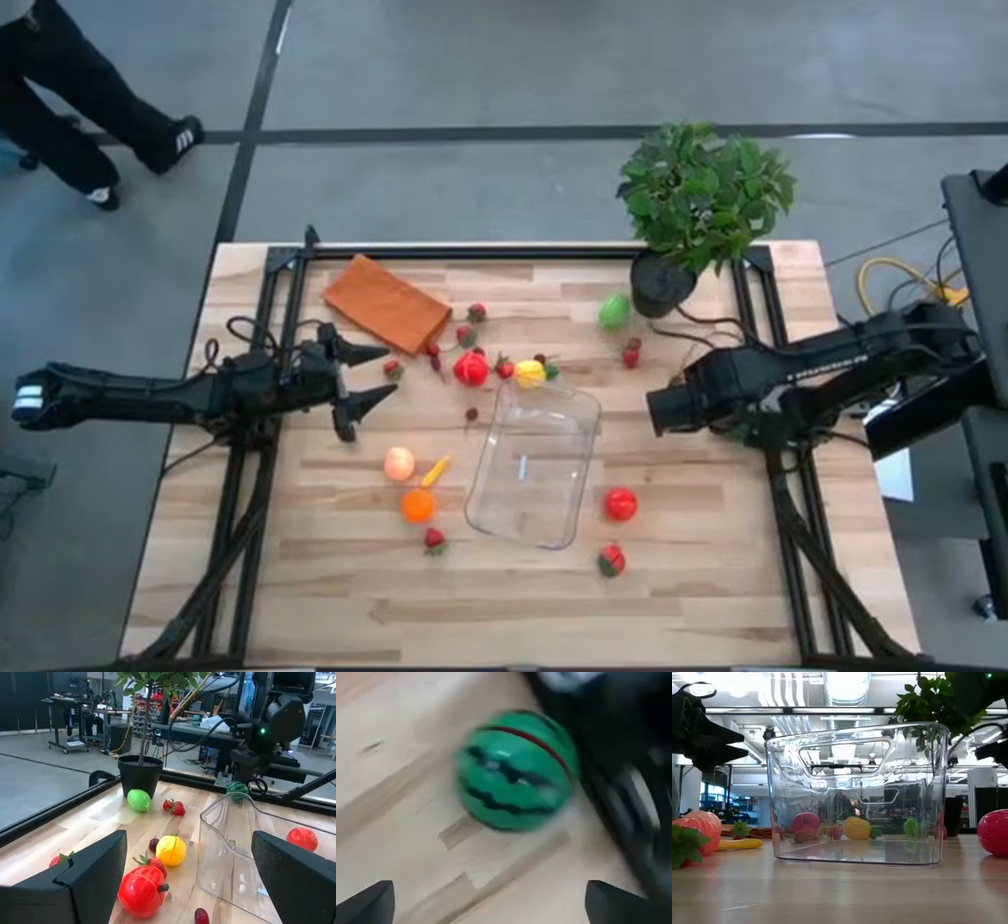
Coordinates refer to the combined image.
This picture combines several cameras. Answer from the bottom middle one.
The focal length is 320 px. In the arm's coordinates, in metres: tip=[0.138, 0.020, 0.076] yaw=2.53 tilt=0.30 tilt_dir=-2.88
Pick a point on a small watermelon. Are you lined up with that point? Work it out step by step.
Small watermelon: at (515, 770)
Spot straight below the gripper: (457, 850)
Error right in the picture: about 0.016 m
Error up in the picture: about 0.044 m
Picture right, in the arm's axes = (cos(yaw), sin(yaw)) = (cos(2.53), sin(2.53)) = (-0.819, 0.574)
Picture up, in the arm's axes = (-sin(yaw), cos(yaw)) = (-0.574, -0.819)
Move = error right * picture right + error up * picture up = 0.016 * (-0.819, 0.574) + 0.044 * (-0.574, -0.819) = (-0.038, -0.027) m
Target = tip + move = (0.138, 0.020) + (-0.038, -0.027) = (0.100, -0.007) m
Length of the move = sqrt((-0.038)^2 + (-0.027)^2) = 0.047 m
Lined up (within 0.02 m)? 0.047 >= 0.02, so no
